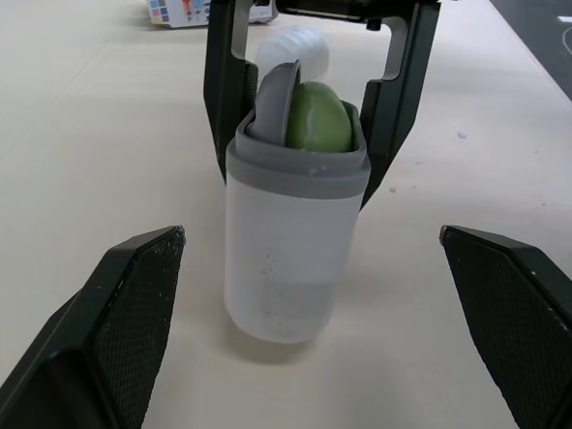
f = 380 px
[request] How far is the spot at x=114, y=57 from me, looking through this camera? Answer in m. Just the number.
[reply] 0.350
[request] Checking: how far is the spot at x=408, y=387 from my camera right now? Answer in m. Just the number.
[reply] 0.138
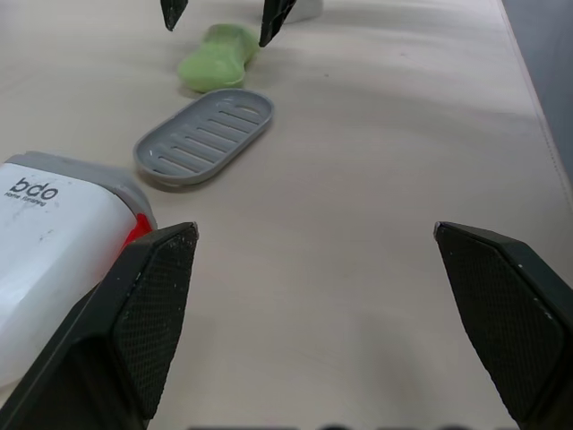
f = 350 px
[request] How far is the spot at x=175, y=101 from me, looking through this camera? Answer in m. Just the number.
[reply] 0.262
[request] Checking: how far is the spot at x=372, y=406 from my camera right now? Answer in m. Just the number.
[reply] 0.107
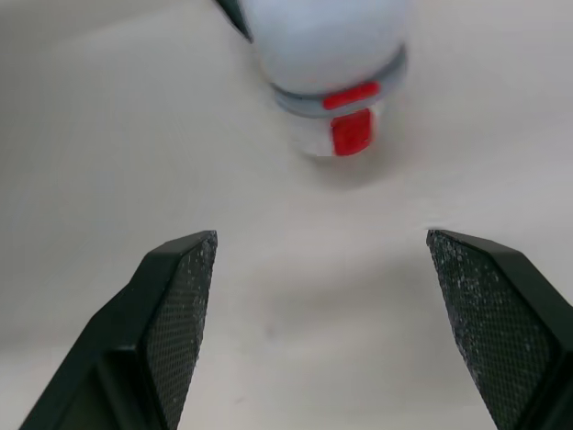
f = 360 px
[request] How far is the spot at x=187, y=329 from me, looking through this camera? Answer in m. Just the number.
[reply] 0.076
[request] Checking: how far is the spot at x=308, y=132 from my camera right now? Answer in m. Just the number.
[reply] 0.134
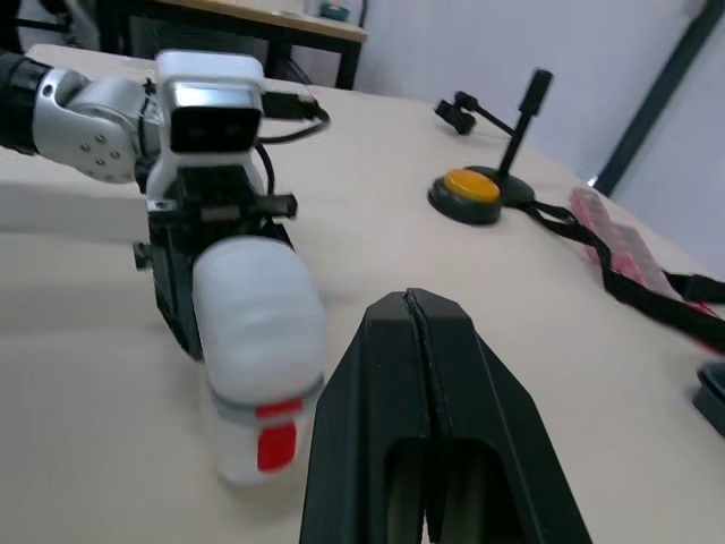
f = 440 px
[request] How far is the spot at x=253, y=71 from me, looking through this camera? Answer in m. Just the number.
[reply] 0.198
[request] Checking: how far is the spot at x=181, y=127 from my camera right now? Answer in m. Just the number.
[reply] 0.190
